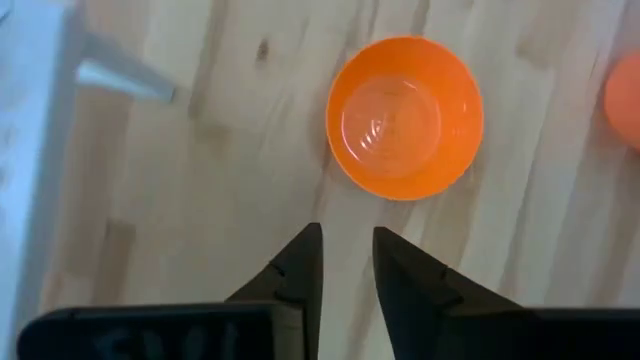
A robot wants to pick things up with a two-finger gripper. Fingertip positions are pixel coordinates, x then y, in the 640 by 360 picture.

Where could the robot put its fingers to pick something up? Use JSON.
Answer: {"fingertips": [[423, 123], [486, 107]]}

